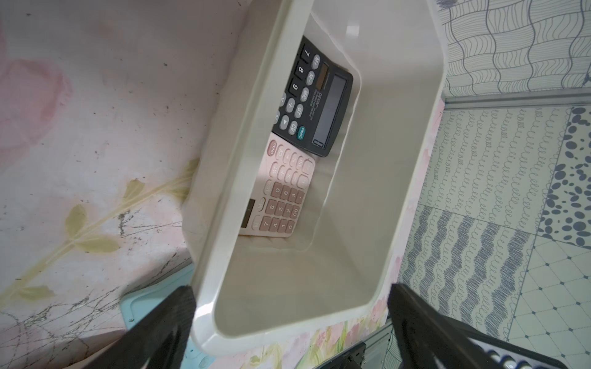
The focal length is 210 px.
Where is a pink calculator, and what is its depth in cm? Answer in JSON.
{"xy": [286, 169], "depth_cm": 27.0}
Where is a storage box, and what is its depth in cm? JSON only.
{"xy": [335, 260], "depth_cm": 27.7}
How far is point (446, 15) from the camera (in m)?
0.414
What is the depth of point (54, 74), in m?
0.153
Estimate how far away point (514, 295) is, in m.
0.545
